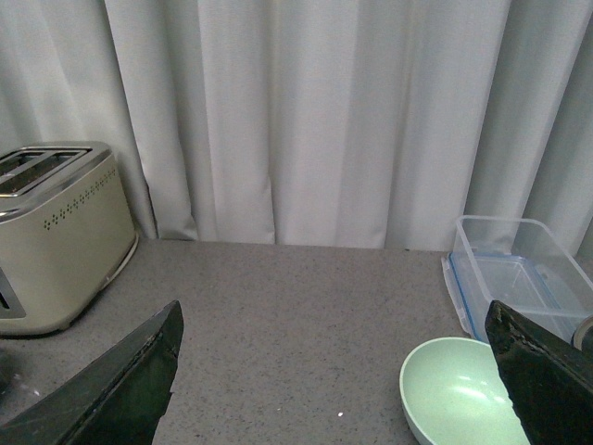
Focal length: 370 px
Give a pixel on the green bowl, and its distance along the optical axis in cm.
(459,394), 38.9 centimeters

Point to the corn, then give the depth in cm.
Corn not visible

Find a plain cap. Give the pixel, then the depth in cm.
Not in view

